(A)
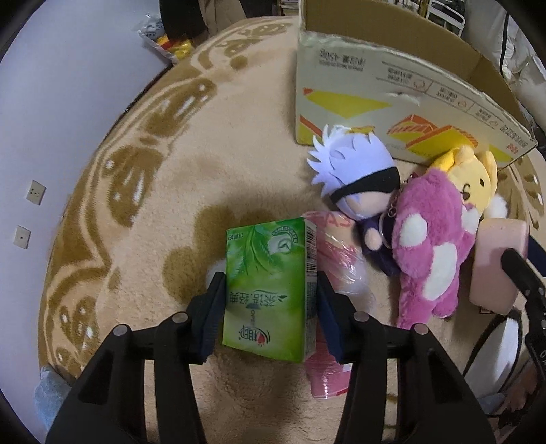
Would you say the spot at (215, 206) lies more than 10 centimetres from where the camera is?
Yes.
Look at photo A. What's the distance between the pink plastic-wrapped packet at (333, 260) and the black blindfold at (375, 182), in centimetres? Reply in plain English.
6 centimetres
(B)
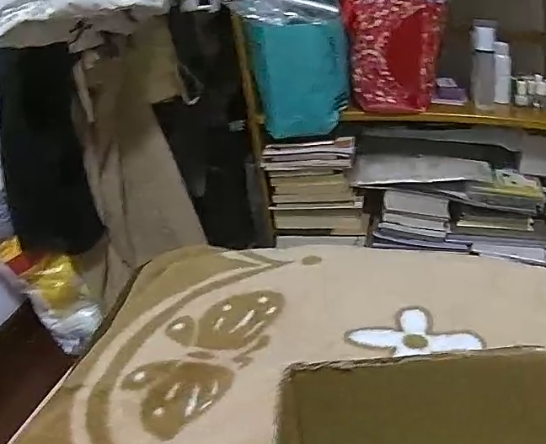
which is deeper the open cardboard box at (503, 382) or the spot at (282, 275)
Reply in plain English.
It would be the spot at (282, 275).
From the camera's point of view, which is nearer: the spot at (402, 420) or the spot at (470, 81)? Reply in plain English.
The spot at (402, 420) is closer to the camera.
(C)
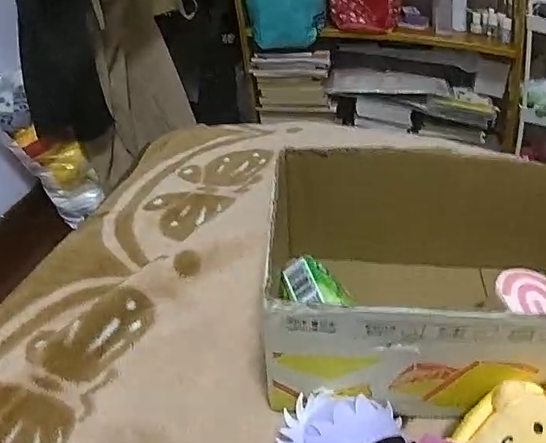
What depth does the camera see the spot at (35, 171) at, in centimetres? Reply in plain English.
Roughly 117 centimetres from the viewpoint.
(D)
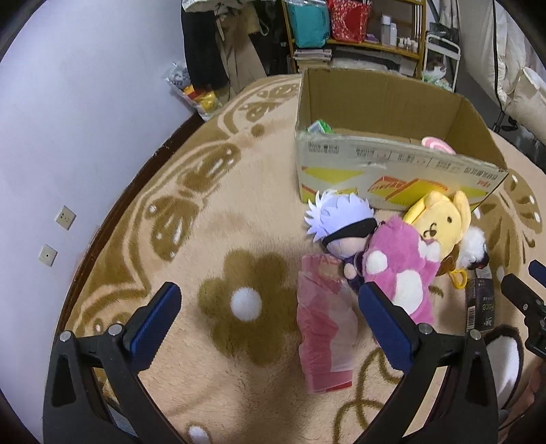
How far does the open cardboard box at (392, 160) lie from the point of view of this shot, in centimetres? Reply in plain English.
Maybe 15 centimetres.
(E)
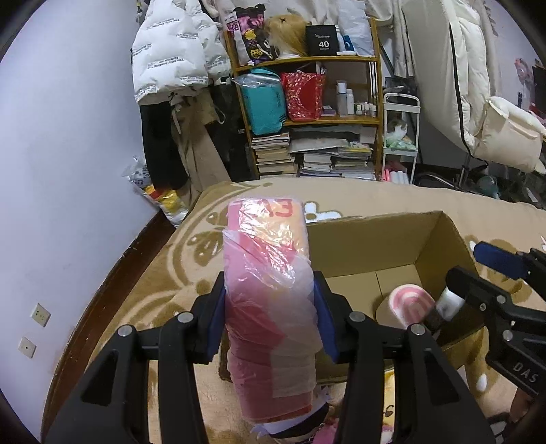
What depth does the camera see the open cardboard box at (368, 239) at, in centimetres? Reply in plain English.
Estimated at 22 centimetres.
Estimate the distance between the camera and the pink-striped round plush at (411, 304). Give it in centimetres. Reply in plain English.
17 centimetres from the camera.
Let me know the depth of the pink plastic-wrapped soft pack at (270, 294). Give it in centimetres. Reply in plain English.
Somewhere near 10 centimetres.
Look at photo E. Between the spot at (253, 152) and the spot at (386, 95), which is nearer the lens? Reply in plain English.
It's the spot at (386, 95).
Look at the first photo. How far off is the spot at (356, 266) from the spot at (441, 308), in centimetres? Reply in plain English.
Approximately 9 centimetres.
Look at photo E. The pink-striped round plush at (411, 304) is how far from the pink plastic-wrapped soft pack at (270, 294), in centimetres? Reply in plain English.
Around 18 centimetres, point to point.
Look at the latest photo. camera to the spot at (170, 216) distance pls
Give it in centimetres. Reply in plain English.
Somewhere near 112 centimetres.
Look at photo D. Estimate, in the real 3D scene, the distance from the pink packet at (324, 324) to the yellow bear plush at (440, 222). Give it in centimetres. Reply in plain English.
Looks like 15 centimetres.
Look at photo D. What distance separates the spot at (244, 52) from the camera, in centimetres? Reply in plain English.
I'd estimate 81 centimetres.
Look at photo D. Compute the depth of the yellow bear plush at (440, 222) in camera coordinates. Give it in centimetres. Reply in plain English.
Its depth is about 15 centimetres.
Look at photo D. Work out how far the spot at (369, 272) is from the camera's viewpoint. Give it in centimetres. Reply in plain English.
Close to 15 centimetres.
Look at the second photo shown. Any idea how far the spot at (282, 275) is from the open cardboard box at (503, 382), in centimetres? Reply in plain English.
Approximately 33 centimetres.
